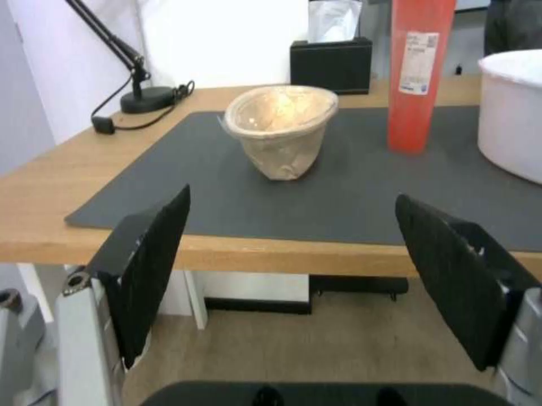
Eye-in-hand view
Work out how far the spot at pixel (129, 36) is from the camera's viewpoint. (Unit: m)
0.835 m
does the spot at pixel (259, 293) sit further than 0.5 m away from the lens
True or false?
true
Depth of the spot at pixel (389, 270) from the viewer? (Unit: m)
0.268 m
